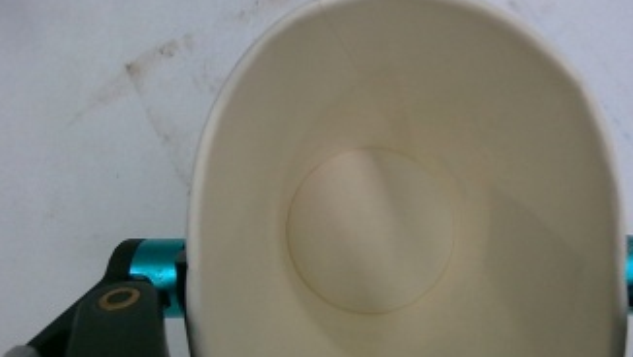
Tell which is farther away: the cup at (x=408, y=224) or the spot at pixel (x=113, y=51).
the spot at pixel (x=113, y=51)
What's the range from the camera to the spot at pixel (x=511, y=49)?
7.7 centimeters
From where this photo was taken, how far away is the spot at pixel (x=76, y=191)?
16.9 centimeters
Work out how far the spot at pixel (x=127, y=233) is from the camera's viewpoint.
16.3 centimeters
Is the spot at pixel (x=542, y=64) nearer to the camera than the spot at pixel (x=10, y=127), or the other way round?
the spot at pixel (x=542, y=64)
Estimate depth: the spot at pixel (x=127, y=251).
8.1 centimeters
